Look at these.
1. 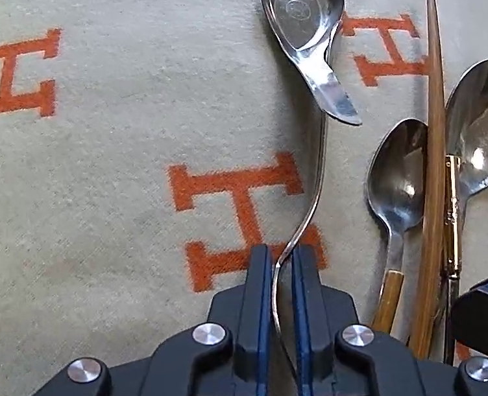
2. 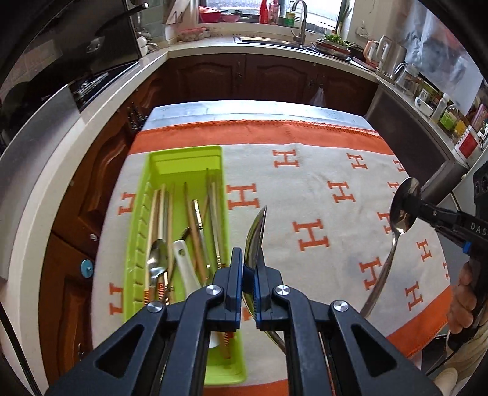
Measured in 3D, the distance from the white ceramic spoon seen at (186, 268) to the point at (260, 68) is 0.876m.
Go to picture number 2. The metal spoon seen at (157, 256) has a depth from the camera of 0.210m.
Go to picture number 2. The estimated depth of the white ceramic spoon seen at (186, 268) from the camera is 0.189m.
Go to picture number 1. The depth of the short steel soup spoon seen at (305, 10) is 0.165m.
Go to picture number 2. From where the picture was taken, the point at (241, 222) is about 0.257m away.
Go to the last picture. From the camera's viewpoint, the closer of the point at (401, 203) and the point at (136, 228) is the point at (401, 203).
